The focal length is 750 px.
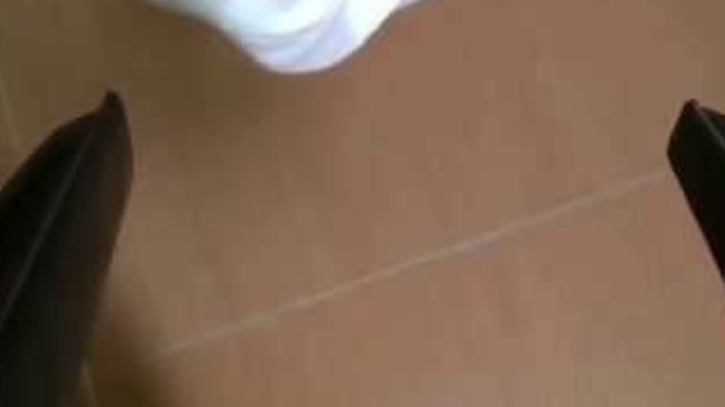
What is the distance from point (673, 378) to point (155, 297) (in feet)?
1.66

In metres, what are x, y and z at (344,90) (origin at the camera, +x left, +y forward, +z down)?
(0.020, 0.746, -0.114)

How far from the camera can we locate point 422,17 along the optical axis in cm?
75.4

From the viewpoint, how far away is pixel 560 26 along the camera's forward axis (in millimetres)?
757

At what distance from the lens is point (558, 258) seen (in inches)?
28.90

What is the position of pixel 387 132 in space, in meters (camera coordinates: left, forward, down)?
(-0.024, 0.743, -0.072)

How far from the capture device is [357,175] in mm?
738

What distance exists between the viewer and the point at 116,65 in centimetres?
74.6

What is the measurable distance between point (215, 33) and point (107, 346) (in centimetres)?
32.7

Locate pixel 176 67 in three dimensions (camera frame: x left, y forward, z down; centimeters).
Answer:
(19.1, 74.7, -13.8)

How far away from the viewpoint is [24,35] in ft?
2.45

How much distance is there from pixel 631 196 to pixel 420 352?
0.26 meters

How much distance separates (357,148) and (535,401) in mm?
297

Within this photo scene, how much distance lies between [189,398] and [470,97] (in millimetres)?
402

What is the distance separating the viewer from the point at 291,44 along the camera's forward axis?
503mm

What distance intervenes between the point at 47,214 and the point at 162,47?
2.242 feet

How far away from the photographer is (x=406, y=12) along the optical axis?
0.75 meters

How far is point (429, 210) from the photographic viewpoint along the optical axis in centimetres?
73.6
